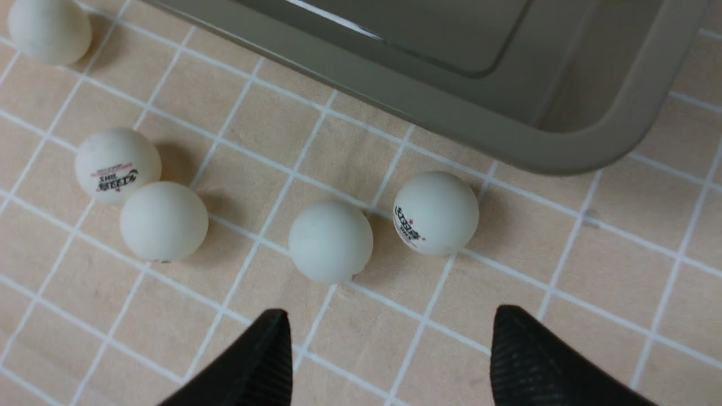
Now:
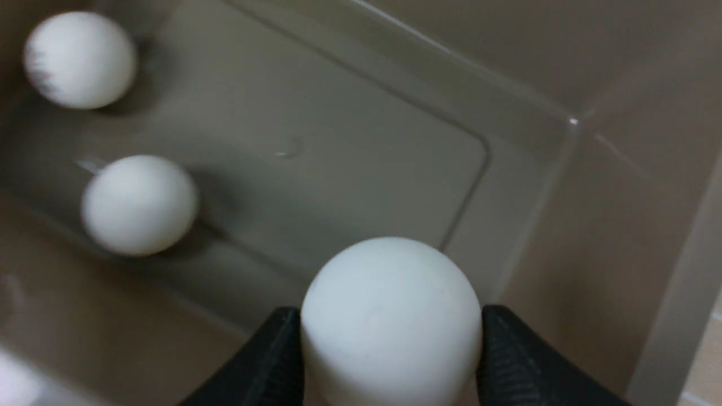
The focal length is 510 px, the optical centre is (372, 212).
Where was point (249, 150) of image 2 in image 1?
out of view
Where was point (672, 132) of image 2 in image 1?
out of view
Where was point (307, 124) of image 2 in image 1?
out of view
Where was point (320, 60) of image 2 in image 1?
out of view
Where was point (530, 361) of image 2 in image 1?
on the gripper
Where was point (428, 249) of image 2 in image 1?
moved
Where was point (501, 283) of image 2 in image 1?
[568, 40]
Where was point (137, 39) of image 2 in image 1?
out of view
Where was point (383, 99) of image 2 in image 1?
out of view
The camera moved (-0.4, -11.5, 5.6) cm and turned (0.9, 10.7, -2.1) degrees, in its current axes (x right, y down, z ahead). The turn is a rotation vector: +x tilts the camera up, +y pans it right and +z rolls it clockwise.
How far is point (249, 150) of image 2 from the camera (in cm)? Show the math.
Same point in image 1: out of view, so can't triangulate
Depth by eye ≈ 23.6 cm
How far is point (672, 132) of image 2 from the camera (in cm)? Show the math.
Same point in image 1: out of view, so can't triangulate
Depth by eye ≈ 19.2 cm
